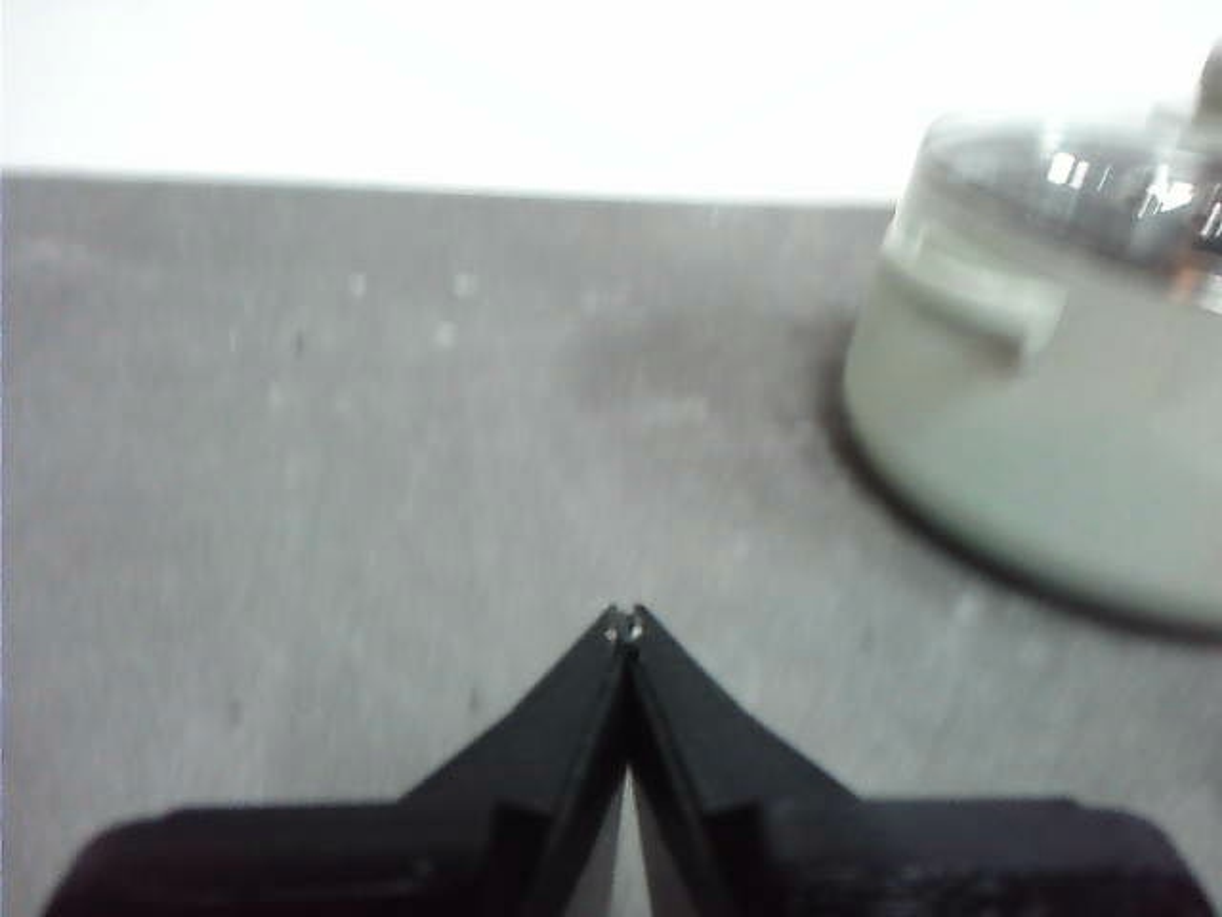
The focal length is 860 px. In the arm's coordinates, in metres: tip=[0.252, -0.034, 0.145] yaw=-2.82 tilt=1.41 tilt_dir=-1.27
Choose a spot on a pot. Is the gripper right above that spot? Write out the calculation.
Pot: at (1041, 409)
Spot straight below the gripper: below the image
Gap right in the image ≈ 0.153 m
Gap up in the image ≈ 0.177 m
Image right, in the arm's axes = (cos(yaw), sin(yaw)) = (cos(-2.82), sin(-2.82)) = (-0.949, -0.316)
Image up, in the arm's axes = (-sin(yaw), cos(yaw)) = (0.316, -0.949)
Move = gap right * image right + gap up * image up = 0.153 * (-0.949, -0.316) + 0.177 * (0.316, -0.949) = (-0.089, -0.216) m
Target = tip + move = (0.252, -0.034) + (-0.089, -0.216) = (0.163, -0.250) m
Distance to move = sqrt((-0.089)^2 + (-0.216)^2) = 0.234 m
Lined up (within 0.02 m)? 0.234 >= 0.02, so no
